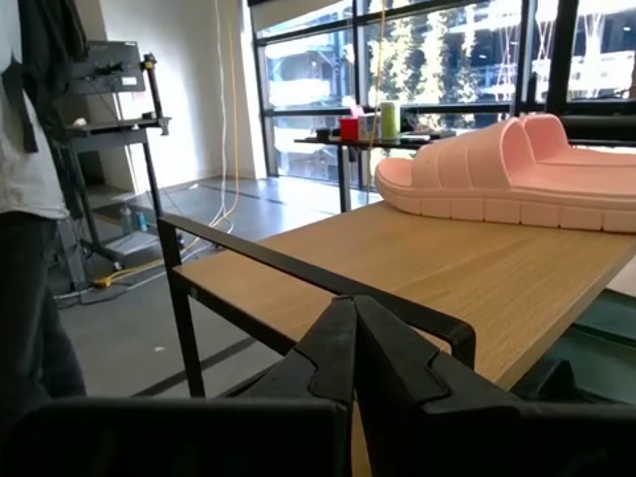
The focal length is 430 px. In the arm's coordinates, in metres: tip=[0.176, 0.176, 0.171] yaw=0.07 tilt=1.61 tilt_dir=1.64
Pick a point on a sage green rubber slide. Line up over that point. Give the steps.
Sage green rubber slide: pixel (626, 375)
Going straight down, the gripper lands at: (357, 453)
Gap right in the picture ~ 0.231 m
Gap up in the picture ~ 0.192 m
Picture right, in the arm's axes = (cos(yaw), sin(yaw)) = (cos(0.07), sin(0.07)) = (0.998, 0.070)
Picture up, in the arm's axes = (-sin(yaw), cos(yaw)) = (-0.070, 0.998)
Move = gap right * picture right + gap up * picture up = 0.231 * (0.998, 0.070) + 0.192 * (-0.070, 0.998) = (0.217, 0.208) m
Goal = tip + move = (0.176, 0.176) + (0.217, 0.208) = (0.393, 0.384) m
Length of the move = sqrt(0.217**2 + 0.208**2) = 0.301 m
Already lined up (within 0.02 m)? 0.301 >= 0.02, so no
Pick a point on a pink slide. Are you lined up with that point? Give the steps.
Pink slide: pixel (473, 178)
Going straight down, the gripper lands at: (357, 453)
Gap right in the picture ~ 0.099 m
Gap up in the picture ~ 0.193 m
Picture right, in the arm's axes = (cos(yaw), sin(yaw)) = (cos(0.07), sin(0.07)) = (0.998, 0.070)
Picture up, in the arm's axes = (-sin(yaw), cos(yaw)) = (-0.070, 0.998)
Move = gap right * picture right + gap up * picture up = 0.099 * (0.998, 0.070) + 0.193 * (-0.070, 0.998) = (0.085, 0.200) m
Goal = tip + move = (0.176, 0.176) + (0.085, 0.200) = (0.261, 0.376) m
Length of the move = sqrt(0.085**2 + 0.200**2) = 0.217 m
Lined up (within 0.02 m)? 0.217 >= 0.02, so no
